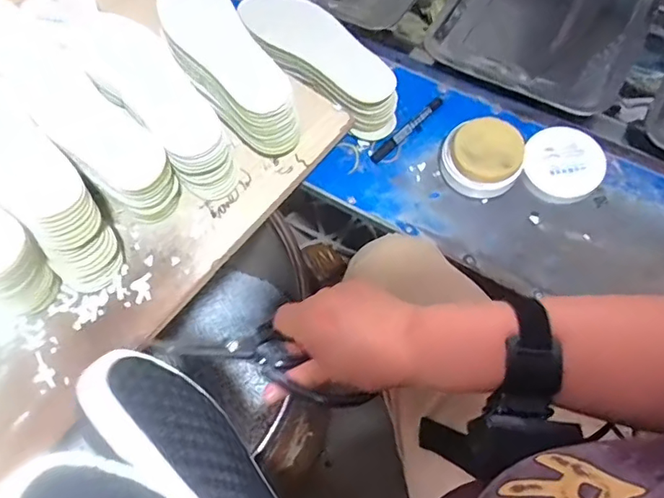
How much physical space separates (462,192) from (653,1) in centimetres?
50.9

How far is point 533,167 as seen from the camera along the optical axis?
0.737 meters

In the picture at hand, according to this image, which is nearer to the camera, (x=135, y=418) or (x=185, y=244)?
(x=135, y=418)

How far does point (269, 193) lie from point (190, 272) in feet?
0.454

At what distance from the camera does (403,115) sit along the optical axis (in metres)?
0.783

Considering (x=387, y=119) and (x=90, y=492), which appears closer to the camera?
(x=90, y=492)

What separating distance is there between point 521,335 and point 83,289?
19.03 inches

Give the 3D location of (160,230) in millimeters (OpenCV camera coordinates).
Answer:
(-207, -22, 628)

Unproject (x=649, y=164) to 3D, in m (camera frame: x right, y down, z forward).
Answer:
(0.422, -0.113, 0.695)

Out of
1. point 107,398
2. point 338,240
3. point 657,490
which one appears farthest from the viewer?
point 338,240

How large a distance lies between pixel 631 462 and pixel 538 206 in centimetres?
49.3

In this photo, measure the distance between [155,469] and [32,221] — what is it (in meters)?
0.316

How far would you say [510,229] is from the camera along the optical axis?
2.235 feet

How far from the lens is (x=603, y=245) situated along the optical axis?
0.684m

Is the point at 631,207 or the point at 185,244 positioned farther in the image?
the point at 631,207

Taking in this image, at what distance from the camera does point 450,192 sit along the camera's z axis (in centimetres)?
70.8

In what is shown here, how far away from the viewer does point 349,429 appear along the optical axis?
110.0 centimetres

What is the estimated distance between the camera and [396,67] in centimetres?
81.0

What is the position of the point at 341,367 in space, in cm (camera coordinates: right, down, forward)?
(0.7, 8.6, 37.8)

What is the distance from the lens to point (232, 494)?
366mm

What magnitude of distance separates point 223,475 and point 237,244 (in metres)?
0.315

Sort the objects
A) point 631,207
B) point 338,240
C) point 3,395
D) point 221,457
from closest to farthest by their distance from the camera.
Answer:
point 221,457
point 3,395
point 631,207
point 338,240

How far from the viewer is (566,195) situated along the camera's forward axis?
705 millimetres
